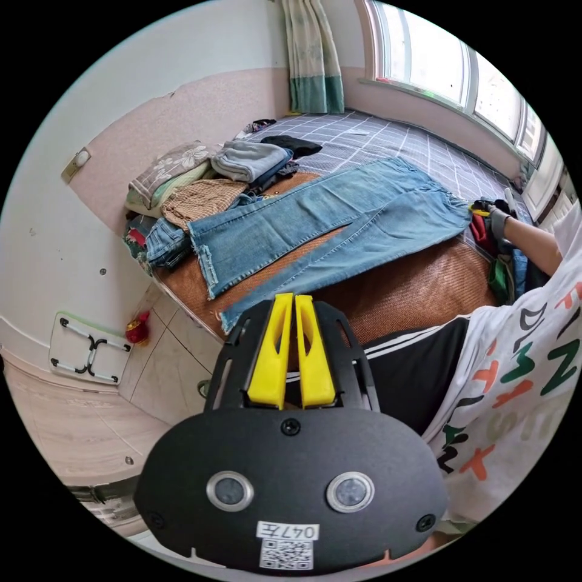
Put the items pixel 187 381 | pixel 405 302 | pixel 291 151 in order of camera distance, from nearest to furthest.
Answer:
1. pixel 405 302
2. pixel 291 151
3. pixel 187 381

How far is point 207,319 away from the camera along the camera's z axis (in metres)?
0.707

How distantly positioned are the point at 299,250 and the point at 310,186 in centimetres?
51.9

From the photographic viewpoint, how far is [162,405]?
1361 mm

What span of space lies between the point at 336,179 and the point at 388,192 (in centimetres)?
35.8

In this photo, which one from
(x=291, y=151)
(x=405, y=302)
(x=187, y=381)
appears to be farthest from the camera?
(x=187, y=381)

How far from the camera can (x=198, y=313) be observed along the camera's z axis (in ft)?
2.359

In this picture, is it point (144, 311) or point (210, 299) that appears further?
point (144, 311)

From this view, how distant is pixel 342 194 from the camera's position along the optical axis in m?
0.901

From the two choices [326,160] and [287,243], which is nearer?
[287,243]

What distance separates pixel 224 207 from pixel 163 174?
73.9 cm

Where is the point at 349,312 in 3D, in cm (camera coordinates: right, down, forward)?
(22.2, 6.4, 65.1)

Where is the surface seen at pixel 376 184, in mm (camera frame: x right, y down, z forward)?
(565, -754, 926)

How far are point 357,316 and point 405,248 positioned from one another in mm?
427

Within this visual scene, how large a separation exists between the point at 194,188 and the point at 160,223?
1.137 ft

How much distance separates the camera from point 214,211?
80.5 centimetres

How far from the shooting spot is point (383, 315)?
63.2 cm

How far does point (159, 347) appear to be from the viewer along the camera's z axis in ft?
5.401

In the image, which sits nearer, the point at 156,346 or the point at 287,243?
the point at 287,243

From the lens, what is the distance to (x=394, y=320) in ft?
2.038

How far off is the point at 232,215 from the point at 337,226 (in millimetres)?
573

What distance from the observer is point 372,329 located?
2.027 ft

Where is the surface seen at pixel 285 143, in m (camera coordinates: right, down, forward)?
(-0.064, -1.312, 1.114)
